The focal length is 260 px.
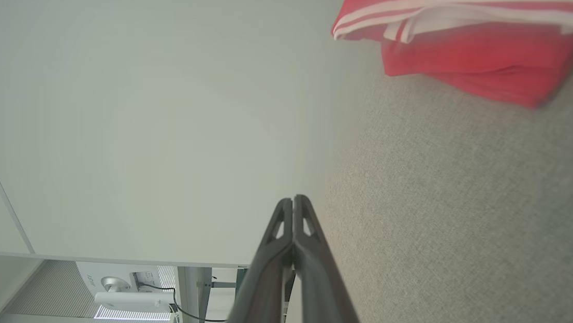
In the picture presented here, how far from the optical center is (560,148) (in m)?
0.104

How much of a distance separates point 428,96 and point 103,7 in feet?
1.956

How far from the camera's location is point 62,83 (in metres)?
0.535

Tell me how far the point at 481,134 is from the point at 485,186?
0.030 meters

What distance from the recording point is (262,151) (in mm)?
726

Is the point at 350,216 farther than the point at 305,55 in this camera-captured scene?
No

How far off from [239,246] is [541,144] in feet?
2.786

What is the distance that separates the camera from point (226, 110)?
2.182 feet

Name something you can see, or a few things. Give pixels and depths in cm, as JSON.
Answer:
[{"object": "garment", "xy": [467, 52], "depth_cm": 13.6}]

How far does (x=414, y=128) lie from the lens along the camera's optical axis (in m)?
0.199

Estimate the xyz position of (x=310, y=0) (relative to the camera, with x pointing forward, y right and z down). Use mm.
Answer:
(560, 53, -357)

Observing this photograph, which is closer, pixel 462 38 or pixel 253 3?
pixel 462 38

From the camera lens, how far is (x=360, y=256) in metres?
0.261

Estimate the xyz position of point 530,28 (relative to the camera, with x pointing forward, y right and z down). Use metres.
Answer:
(0.106, 0.109, -0.059)

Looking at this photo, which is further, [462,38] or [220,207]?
[220,207]

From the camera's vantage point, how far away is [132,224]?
76.0cm

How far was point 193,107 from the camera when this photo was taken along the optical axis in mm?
642

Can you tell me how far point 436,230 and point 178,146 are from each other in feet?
2.130
